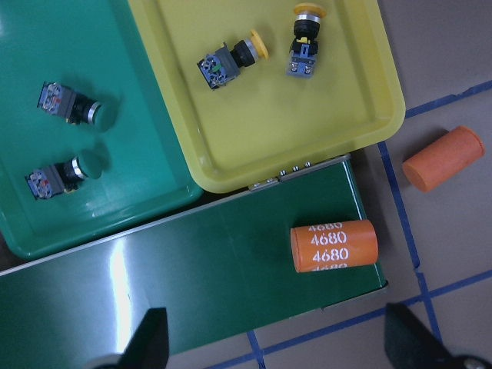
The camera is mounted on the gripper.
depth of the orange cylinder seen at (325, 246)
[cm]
About 35.9 centimetres.
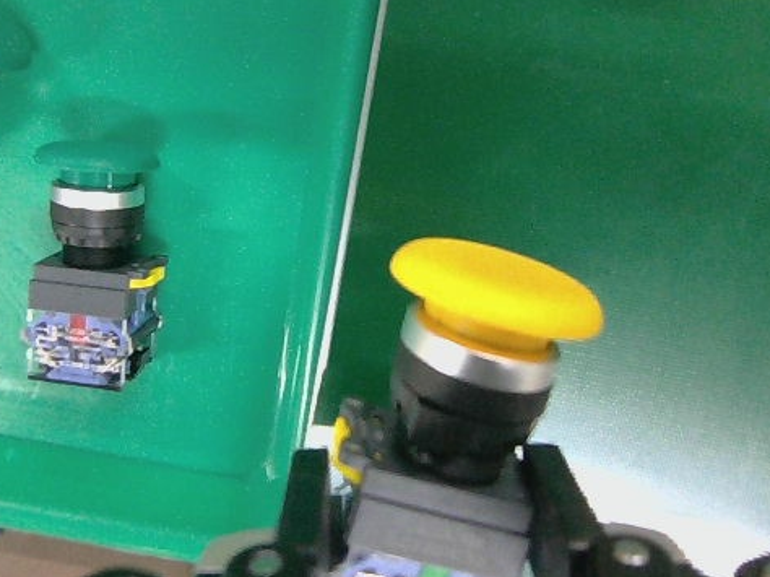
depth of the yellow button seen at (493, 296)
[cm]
About 13.7 centimetres.
